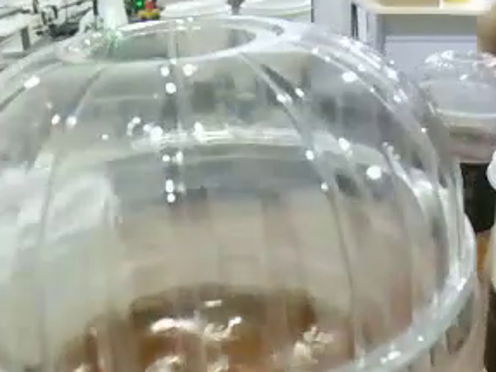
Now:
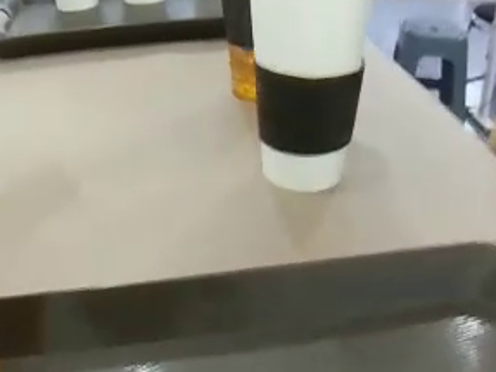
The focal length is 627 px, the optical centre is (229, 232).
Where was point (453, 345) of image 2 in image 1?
out of view
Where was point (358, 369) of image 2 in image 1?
out of view
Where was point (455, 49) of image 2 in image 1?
out of view
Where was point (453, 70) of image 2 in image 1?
out of view
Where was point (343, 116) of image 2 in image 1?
out of view
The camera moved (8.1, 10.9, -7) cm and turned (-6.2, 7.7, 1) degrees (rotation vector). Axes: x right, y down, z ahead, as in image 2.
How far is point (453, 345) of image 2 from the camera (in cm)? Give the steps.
In image 1: out of view, so can't triangulate
Estimated depth ≈ 30.7 cm
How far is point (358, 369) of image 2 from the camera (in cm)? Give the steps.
In image 1: out of view, so can't triangulate
Estimated depth ≈ 29.8 cm
